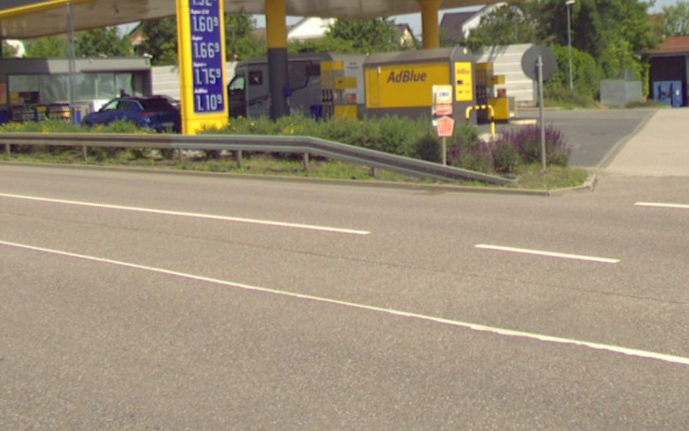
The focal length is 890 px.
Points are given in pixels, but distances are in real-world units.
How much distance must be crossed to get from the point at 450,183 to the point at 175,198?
457cm

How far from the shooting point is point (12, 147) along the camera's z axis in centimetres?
2626

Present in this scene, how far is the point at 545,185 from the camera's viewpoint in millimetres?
13880

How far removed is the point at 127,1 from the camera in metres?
30.8

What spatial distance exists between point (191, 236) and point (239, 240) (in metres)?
0.76

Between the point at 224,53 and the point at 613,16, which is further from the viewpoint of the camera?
the point at 613,16

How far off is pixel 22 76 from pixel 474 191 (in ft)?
120

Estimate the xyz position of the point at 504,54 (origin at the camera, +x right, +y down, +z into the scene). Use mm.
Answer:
(8886, -8657, 48532)

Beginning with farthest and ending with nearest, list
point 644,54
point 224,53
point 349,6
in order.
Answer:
point 644,54 > point 349,6 > point 224,53

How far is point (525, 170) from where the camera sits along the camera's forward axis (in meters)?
15.3

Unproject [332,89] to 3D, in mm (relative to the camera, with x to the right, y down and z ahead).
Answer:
(-356, -3880, 28192)

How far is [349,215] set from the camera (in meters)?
12.0

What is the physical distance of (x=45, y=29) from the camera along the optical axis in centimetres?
3974

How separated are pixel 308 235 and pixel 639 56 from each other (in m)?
72.5

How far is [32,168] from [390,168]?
11.9m

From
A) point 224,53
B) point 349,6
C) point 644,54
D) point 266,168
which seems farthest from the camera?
point 644,54

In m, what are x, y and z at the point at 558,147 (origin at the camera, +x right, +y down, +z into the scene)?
(3.93, -1.22, 16.29)

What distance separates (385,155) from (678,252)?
7.78m

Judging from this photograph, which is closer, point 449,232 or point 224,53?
point 449,232

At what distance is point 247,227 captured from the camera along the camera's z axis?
11.0m

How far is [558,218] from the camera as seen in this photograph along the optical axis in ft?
35.2

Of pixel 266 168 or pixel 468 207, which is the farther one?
pixel 266 168

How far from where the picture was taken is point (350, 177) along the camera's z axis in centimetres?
1638
